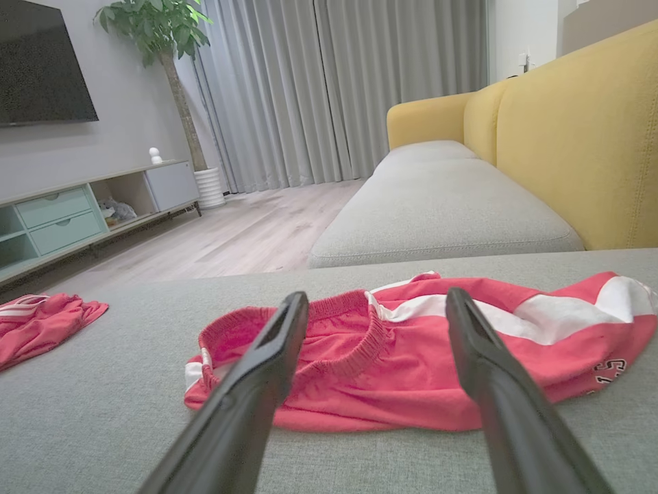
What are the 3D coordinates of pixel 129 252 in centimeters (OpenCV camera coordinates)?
(-133.9, 4.2, 246.0)

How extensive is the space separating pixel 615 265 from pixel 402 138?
2.637 m

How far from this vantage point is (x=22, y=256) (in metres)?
1.987

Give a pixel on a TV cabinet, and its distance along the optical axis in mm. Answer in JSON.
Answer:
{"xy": [36, 219], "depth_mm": 1979}

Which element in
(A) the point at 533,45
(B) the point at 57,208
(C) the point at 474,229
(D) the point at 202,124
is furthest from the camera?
(D) the point at 202,124

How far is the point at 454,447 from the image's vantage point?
0.190 meters

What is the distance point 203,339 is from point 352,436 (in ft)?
0.489

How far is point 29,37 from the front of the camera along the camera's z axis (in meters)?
2.258

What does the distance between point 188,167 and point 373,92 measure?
1.954 meters

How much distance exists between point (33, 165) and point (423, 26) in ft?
10.852

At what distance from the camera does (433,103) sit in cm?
269.7

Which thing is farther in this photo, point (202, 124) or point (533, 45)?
point (202, 124)

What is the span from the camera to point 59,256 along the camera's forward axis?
6.739 ft

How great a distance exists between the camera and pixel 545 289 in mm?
324

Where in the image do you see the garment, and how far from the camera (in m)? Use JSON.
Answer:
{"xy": [412, 357], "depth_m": 0.238}

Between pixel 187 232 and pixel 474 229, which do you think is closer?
pixel 474 229

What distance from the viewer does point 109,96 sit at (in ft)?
9.390

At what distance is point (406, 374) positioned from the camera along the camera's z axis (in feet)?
0.763

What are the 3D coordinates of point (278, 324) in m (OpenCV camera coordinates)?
(-0.014, 0.022, 0.097)
